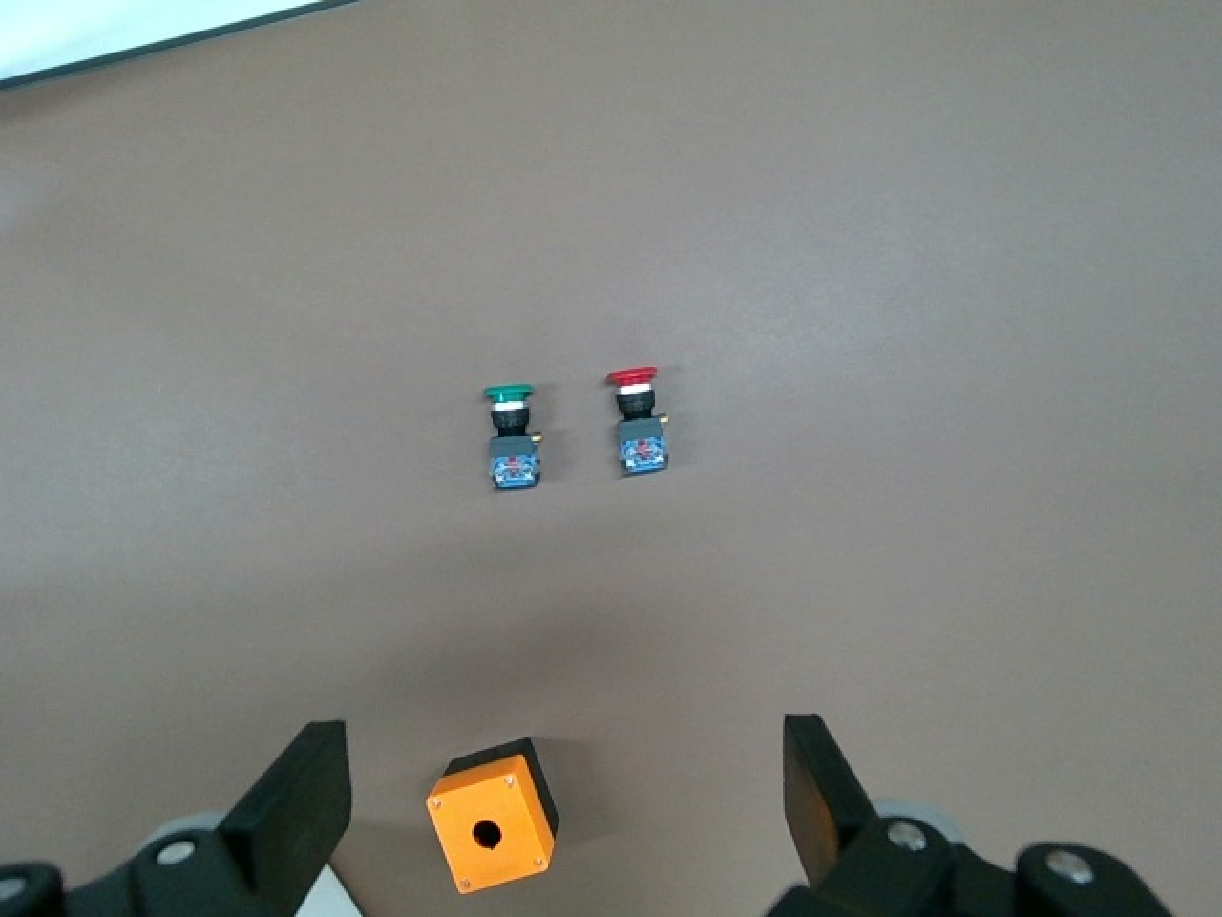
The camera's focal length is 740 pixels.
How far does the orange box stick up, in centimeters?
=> 6.4 cm
